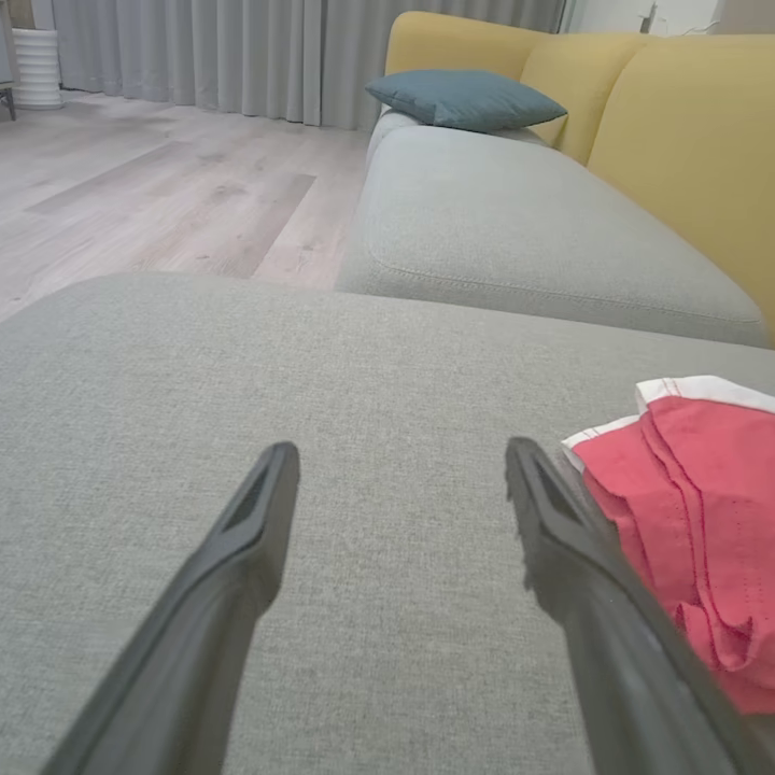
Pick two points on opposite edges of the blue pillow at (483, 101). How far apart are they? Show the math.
True size ≈ 54.6 cm
Edge pixels: (381, 101), (554, 101)
Apparent size = 554 - 381 = 173 px
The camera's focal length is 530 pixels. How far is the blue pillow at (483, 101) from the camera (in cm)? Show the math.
Depth = focal length · true size / apparent size = 530 · 54.6 / 173 = 167.3 cm
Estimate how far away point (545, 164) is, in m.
1.20
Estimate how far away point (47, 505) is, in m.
0.22
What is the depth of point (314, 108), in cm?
333.0
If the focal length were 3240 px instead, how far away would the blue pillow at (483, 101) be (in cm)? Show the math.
Depth = focal length · true size / apparent size = 3240 · 54.6 / 173 = 1022.6 cm
